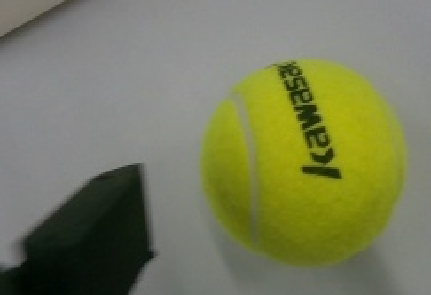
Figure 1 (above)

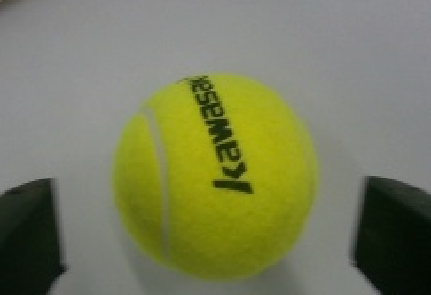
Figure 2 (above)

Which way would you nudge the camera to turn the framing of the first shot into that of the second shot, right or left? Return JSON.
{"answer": "right"}
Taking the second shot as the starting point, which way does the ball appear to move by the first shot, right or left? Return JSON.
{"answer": "right"}
